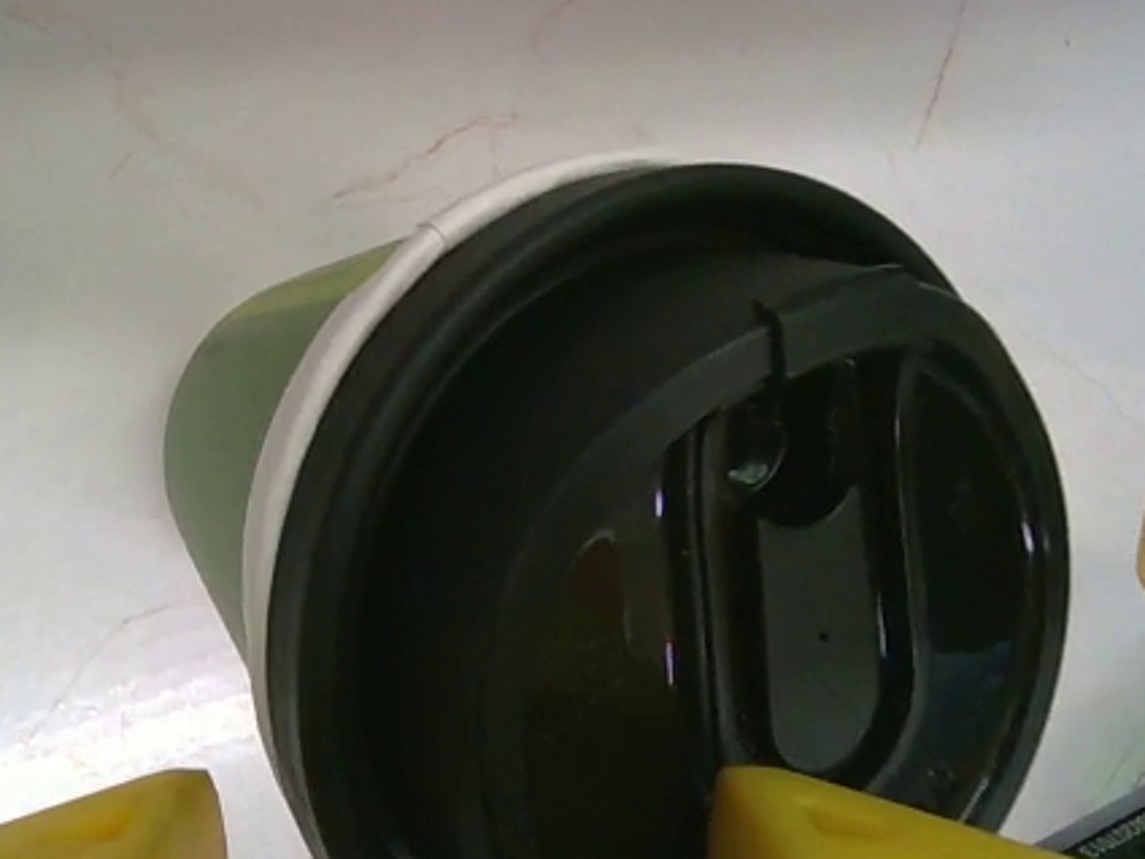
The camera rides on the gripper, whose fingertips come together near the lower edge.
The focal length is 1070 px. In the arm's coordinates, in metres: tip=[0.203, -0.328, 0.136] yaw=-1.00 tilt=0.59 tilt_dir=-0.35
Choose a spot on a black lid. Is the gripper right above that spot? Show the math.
Black lid: at (662, 622)
Spot straight below the gripper: (464, 823)
Error right in the image ≈ 0.012 m
Error up in the image ≈ 0.019 m
Image right, in the arm's axes = (cos(yaw), sin(yaw)) = (cos(-1.00), sin(-1.00)) = (0.540, -0.841)
Image up, in the arm's axes = (-sin(yaw), cos(yaw)) = (0.841, 0.540)
Move = error right × image right + error up × image up = 0.012 × (0.540, -0.841) + 0.019 × (0.841, 0.540) = (0.022, 0.000) m
Target = tip + move = (0.203, -0.328) + (0.022, 0.000) = (0.225, -0.328) m
Length of the move = √(0.022² + 0.000²) = 0.022 m
Lined up (within 0.02 m)? 0.022 ≥ 0.02, so no
